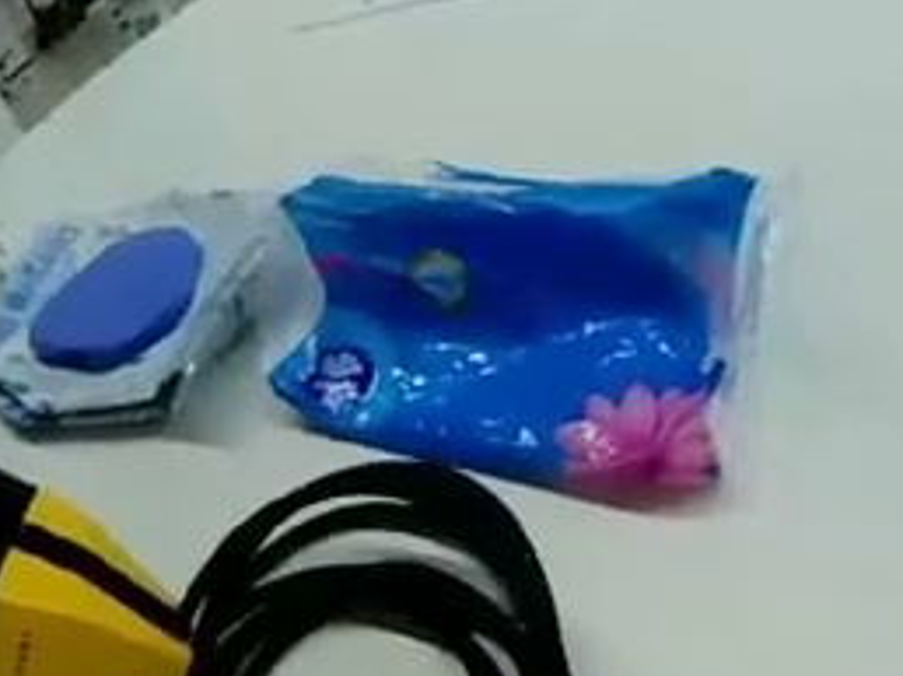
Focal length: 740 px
30 mm: is the blue pack at (523,330) wider than that? True or false?
=> True.
